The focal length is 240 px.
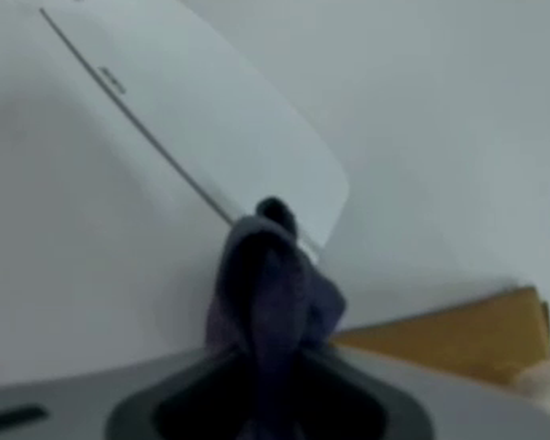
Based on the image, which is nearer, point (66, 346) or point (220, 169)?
point (66, 346)

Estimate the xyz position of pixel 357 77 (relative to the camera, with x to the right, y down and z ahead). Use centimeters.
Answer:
(12.4, -21.4, 32.3)

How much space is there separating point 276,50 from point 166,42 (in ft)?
0.708

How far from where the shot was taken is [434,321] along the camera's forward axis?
41.8 centimetres

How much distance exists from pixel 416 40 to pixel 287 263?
0.361m

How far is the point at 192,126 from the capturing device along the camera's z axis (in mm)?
177

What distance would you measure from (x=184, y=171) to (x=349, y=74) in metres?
0.307

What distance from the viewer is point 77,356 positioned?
3.21 inches

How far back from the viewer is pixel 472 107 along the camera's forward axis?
267 millimetres

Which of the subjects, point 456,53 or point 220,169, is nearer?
point 220,169

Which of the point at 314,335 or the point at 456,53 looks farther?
the point at 456,53

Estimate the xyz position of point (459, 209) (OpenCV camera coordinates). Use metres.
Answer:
(0.301, -0.019, 0.339)

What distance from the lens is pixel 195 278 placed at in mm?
133

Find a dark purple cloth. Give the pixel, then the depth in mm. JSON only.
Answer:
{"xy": [268, 303], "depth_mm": 104}

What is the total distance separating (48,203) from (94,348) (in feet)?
0.258

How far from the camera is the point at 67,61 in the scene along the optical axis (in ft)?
0.423

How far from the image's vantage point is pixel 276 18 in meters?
0.326

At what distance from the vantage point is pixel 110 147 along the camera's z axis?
13.1 cm
